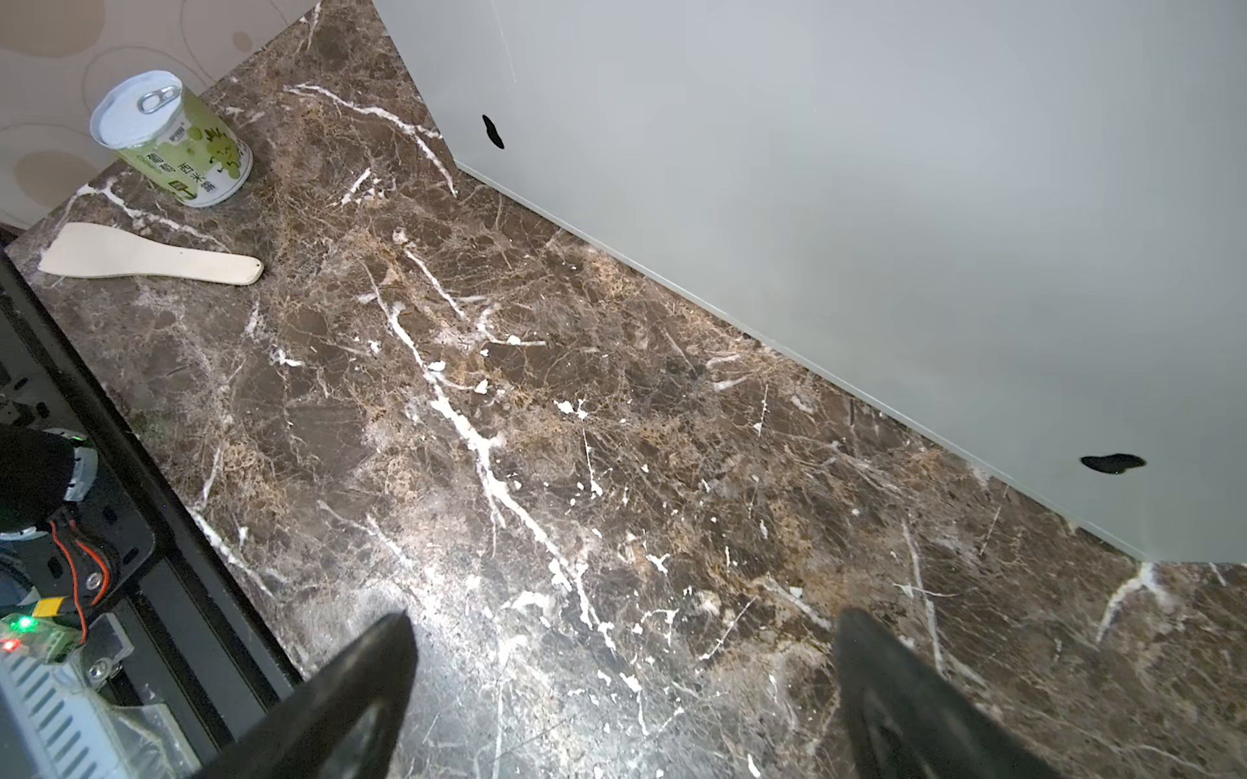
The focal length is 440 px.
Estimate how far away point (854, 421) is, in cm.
28.2
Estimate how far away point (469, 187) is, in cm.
37.0
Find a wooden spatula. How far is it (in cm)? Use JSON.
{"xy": [127, 255], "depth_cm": 37.3}
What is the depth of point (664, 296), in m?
0.322
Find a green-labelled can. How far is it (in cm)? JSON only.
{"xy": [153, 123], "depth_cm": 33.5}
